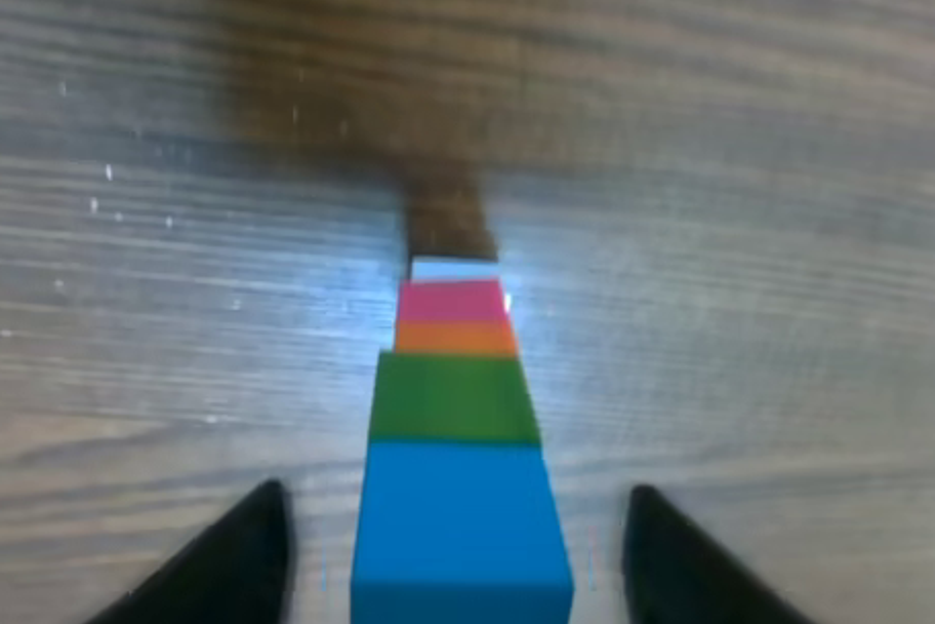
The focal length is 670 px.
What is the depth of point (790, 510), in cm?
24.1
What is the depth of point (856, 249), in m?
0.203
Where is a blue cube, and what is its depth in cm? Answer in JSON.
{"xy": [464, 590], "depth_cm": 7.6}
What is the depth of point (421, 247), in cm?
19.6
